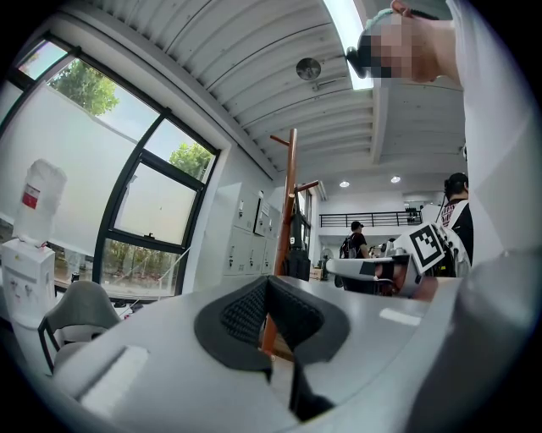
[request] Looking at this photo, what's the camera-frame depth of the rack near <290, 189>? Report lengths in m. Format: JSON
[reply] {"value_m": 0.40}
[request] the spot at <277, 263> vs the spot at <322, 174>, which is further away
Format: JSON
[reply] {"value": "spot at <322, 174>"}
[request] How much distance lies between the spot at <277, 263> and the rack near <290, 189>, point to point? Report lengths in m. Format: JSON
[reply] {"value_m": 0.23}
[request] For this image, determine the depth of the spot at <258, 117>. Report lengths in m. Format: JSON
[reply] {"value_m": 1.53}
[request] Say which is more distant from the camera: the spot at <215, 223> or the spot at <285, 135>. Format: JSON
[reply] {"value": "spot at <285, 135>"}
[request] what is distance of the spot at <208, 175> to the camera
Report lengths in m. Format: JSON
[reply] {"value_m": 1.65}
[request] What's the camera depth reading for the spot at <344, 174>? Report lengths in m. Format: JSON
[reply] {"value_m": 2.08}
